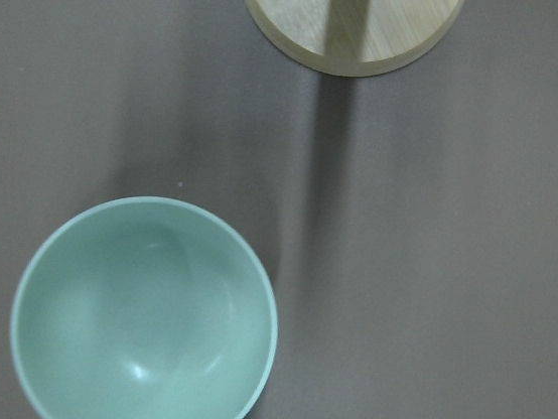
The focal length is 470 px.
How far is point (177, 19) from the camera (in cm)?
29.8
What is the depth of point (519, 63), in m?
0.303
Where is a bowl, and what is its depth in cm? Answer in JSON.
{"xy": [143, 322], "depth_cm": 29.2}
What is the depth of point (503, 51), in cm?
30.3
